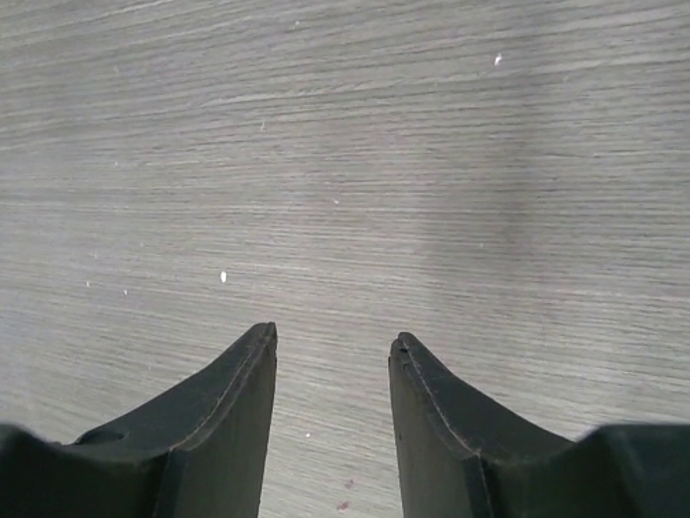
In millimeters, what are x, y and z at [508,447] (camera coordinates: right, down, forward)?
(21, 24, 69)

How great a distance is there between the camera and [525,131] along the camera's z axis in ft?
0.688

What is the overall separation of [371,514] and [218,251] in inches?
6.34

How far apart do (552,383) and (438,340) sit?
5.1cm

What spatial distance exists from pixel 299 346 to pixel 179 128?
0.132m

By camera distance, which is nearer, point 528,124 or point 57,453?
point 57,453

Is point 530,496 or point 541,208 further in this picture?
point 541,208

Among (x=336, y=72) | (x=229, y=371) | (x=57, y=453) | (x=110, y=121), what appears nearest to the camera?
(x=57, y=453)

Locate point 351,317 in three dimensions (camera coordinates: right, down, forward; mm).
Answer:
(3, 28, 261)

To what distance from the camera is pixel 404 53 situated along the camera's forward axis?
226 mm

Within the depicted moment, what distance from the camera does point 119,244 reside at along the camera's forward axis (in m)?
0.326

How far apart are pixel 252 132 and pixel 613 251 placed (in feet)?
0.560

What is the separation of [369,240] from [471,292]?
2.03 inches

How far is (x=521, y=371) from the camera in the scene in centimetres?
22.8

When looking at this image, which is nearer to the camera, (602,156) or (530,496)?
(530,496)

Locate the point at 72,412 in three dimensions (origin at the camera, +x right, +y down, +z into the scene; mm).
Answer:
(-197, 111, 382)

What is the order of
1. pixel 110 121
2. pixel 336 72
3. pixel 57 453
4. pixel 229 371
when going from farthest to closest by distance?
pixel 110 121 → pixel 336 72 → pixel 229 371 → pixel 57 453

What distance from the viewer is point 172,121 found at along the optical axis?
0.289 meters

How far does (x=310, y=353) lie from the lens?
0.276m

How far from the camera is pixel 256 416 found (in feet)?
0.377

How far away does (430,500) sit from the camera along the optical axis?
0.081 meters

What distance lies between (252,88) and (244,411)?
198 mm

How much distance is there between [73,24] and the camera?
309mm
